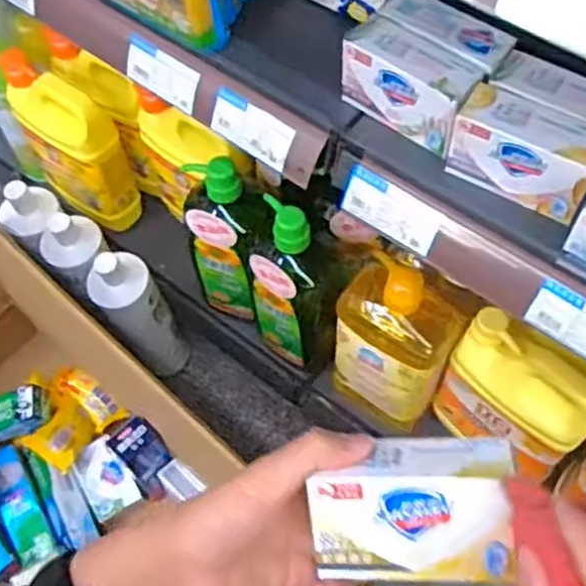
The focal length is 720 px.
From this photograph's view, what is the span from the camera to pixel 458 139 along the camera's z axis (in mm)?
502

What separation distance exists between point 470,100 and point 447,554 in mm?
303

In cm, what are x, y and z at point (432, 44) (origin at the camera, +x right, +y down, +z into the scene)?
(10.0, -17.8, 52.0)

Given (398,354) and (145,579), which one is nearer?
(145,579)

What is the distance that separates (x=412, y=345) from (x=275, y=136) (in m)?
0.250

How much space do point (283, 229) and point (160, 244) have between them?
366mm

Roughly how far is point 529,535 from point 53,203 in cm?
77.1

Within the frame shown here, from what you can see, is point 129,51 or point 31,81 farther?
point 31,81

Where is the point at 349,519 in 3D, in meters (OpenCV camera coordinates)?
(0.027, 0.109, 0.337)

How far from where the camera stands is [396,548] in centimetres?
33.9

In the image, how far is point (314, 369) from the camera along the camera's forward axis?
35.00 inches

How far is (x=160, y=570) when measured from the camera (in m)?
0.333

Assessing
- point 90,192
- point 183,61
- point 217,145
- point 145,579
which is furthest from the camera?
point 90,192

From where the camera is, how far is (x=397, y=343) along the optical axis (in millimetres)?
711

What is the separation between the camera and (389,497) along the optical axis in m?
0.330

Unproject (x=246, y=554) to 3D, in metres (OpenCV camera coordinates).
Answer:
(-0.023, 0.130, 0.350)

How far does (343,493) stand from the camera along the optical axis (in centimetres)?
33.3

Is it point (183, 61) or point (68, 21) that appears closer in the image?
point (183, 61)

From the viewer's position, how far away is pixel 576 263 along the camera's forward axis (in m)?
0.479

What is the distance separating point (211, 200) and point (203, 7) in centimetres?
23.1

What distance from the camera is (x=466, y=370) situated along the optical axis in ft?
2.318

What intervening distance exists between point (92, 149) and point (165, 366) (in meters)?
0.332

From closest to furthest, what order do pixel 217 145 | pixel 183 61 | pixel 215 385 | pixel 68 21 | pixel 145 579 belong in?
1. pixel 145 579
2. pixel 183 61
3. pixel 68 21
4. pixel 217 145
5. pixel 215 385
